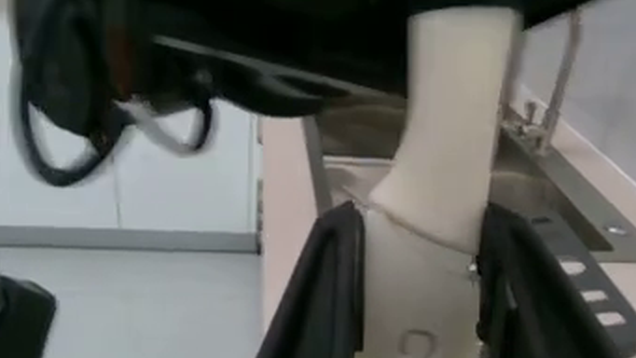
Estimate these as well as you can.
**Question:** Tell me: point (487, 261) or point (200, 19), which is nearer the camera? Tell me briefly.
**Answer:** Looking at point (487, 261) and point (200, 19), what sits nearer the lens is point (487, 261).

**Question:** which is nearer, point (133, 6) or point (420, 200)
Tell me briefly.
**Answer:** Between point (133, 6) and point (420, 200), the lens is nearest to point (420, 200).

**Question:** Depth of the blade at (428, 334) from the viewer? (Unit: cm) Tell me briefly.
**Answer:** The blade at (428, 334) has a depth from the camera of 11.4cm.

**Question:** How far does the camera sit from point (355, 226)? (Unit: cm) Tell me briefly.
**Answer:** In camera coordinates, point (355, 226) has a depth of 11.2cm.

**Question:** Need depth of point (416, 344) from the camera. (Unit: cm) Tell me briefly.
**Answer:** Point (416, 344) sits 11.5cm from the camera.

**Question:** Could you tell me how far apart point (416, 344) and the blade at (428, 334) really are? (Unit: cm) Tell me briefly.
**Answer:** The distance from point (416, 344) to the blade at (428, 334) is 0.3cm.

